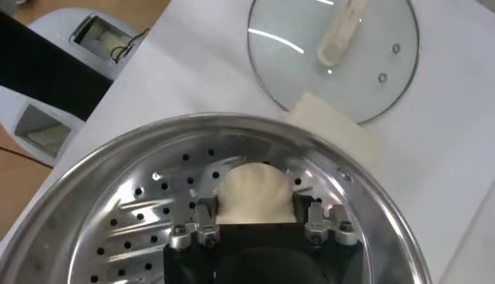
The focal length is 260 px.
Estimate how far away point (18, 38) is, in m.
0.615
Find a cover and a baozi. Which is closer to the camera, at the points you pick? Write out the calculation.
Cover: at (294, 62), depth ≈ 40.7 cm
Baozi: at (254, 189), depth ≈ 22.2 cm
Compare the depths: 22.2 < 40.7
Closer to the camera: baozi
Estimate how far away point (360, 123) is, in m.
0.409
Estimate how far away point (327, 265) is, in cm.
13.2
